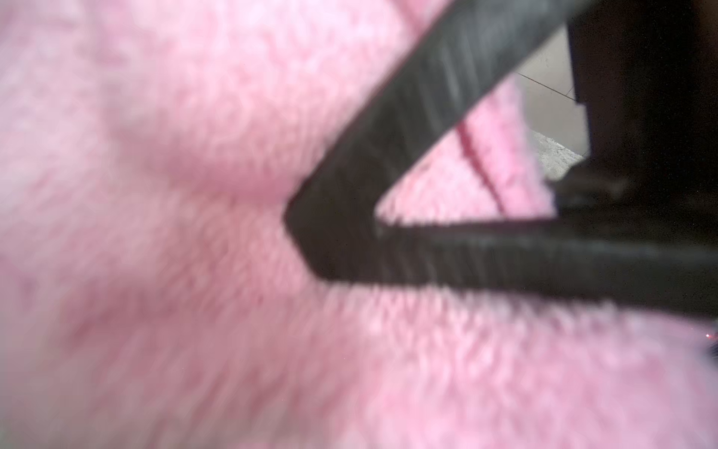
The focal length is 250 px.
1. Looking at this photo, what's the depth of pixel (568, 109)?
I'd estimate 0.488 m.
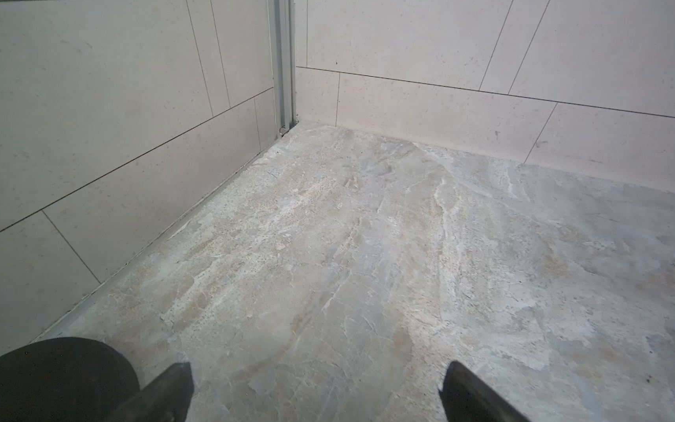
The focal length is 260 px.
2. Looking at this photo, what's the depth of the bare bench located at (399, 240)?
I'd estimate 0.259 m.
